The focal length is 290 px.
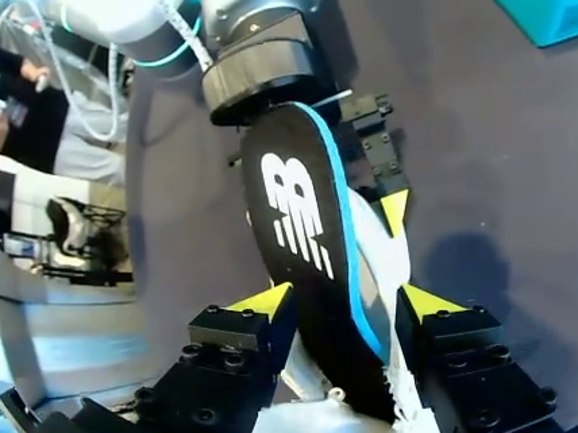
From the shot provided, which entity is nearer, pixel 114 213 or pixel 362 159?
pixel 362 159

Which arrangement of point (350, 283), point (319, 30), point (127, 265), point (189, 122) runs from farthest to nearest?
point (127, 265), point (189, 122), point (319, 30), point (350, 283)

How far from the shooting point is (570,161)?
146 mm

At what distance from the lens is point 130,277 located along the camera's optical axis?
3.979 feet

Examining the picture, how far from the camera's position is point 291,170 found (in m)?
0.126

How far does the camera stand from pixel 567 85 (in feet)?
0.467

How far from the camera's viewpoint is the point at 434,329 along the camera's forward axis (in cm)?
7.3

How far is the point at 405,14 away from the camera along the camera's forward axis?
0.767ft

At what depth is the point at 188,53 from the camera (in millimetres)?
274

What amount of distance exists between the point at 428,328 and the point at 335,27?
12.92 inches

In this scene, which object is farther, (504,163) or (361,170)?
(361,170)

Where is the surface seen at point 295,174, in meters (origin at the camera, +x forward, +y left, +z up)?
(0.125, -0.003, 0.018)

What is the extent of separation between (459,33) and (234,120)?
24.1 cm

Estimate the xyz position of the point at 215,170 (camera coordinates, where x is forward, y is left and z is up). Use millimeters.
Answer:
(344, 93, 55)

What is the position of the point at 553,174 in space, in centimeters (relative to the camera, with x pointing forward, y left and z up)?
(15.5, -21.2, 2.8)

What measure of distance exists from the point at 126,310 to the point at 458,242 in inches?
32.22

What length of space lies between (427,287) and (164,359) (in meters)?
0.401

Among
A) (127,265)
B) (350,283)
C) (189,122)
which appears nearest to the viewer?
(350,283)

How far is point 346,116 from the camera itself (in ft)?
0.581

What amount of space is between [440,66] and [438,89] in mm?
27

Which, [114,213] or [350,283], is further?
[114,213]

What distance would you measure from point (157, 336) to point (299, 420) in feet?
1.148

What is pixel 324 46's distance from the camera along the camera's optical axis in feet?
0.926
